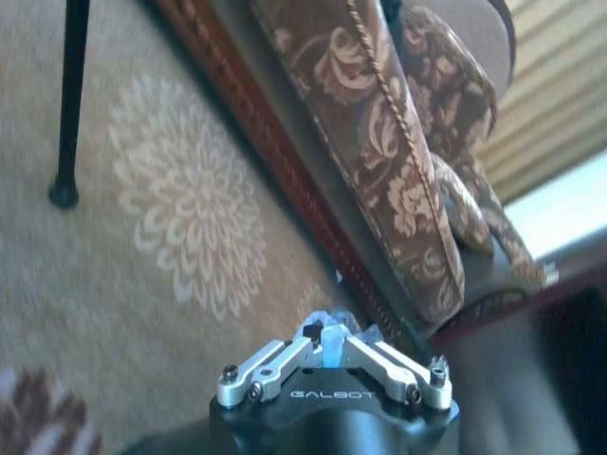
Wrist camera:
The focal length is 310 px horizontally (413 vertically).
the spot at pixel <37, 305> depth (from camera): 15 inches.
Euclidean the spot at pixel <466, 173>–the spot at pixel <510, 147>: 67 inches.
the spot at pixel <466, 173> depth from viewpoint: 65 inches.
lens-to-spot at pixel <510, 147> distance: 115 inches.
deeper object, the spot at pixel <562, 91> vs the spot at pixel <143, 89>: The spot at pixel <562, 91>.
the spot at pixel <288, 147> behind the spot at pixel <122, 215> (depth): 13 inches.
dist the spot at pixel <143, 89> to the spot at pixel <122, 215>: 10 inches.
